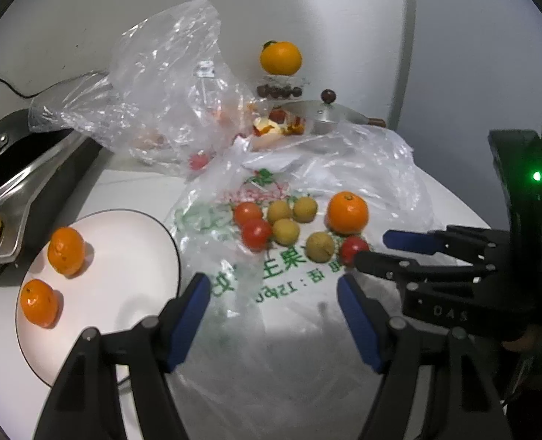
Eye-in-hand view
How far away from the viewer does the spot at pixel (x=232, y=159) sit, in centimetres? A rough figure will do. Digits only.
23

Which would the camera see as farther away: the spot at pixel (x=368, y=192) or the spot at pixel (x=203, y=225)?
spot at pixel (x=368, y=192)

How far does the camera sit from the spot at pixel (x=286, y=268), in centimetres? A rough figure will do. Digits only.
19

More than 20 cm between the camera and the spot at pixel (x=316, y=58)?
Yes.

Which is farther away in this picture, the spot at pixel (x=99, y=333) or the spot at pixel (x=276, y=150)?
spot at pixel (x=276, y=150)

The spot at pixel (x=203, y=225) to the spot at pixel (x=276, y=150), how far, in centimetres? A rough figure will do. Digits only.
12

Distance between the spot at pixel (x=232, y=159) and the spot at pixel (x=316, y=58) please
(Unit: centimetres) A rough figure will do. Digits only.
56

